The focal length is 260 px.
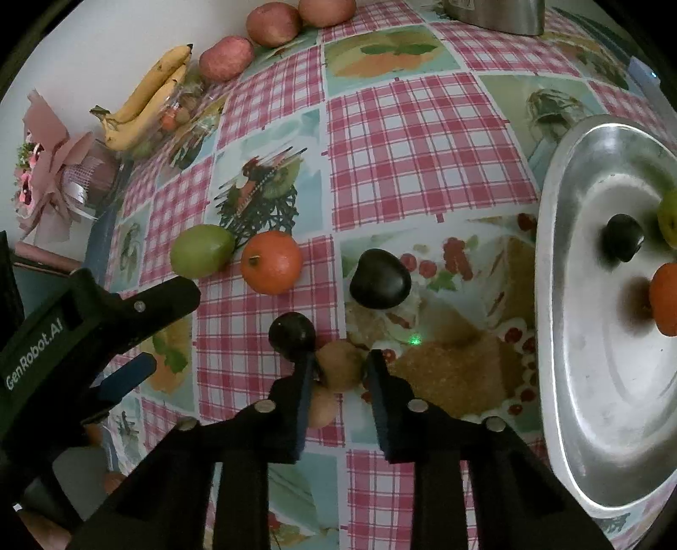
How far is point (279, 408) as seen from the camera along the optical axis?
0.258 feet

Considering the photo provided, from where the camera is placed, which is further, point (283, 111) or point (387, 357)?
point (283, 111)

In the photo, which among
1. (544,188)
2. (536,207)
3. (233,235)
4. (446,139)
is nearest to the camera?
(544,188)

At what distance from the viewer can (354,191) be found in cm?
15.2

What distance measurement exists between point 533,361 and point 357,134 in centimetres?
17.7

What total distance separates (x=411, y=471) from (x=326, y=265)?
5.10 inches

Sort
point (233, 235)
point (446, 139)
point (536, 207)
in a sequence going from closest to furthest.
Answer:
1. point (536, 207)
2. point (446, 139)
3. point (233, 235)

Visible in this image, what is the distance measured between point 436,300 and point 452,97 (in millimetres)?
148

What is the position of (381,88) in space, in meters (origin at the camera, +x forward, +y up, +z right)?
(0.157, 0.160, 0.035)

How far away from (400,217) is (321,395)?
104 millimetres

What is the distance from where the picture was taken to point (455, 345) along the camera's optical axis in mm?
118

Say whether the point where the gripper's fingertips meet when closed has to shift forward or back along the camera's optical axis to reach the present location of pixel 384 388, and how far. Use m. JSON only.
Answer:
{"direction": "back", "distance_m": 0.040}

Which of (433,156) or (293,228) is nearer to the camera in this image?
(433,156)

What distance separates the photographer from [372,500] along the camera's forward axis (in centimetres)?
11.6

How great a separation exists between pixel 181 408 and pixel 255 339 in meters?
0.115

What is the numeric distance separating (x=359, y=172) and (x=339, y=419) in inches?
5.91

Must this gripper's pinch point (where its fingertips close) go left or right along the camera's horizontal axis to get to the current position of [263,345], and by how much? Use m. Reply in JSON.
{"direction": "left", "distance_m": 0.049}

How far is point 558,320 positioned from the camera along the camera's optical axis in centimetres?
9.2

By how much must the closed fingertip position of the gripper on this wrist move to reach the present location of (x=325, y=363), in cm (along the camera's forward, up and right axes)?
(-0.9, 0.2, -0.7)

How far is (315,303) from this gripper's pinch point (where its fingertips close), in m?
0.039

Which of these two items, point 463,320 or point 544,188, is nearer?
point 544,188

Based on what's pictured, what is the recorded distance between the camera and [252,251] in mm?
137

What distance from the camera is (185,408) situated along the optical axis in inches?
7.23

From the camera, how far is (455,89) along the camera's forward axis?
134mm

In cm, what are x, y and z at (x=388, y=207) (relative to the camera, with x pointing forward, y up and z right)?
(14.2, 4.8, 3.0)

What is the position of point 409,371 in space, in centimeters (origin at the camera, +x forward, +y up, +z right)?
(12.5, -4.1, 3.7)

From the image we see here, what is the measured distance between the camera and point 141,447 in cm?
20.9
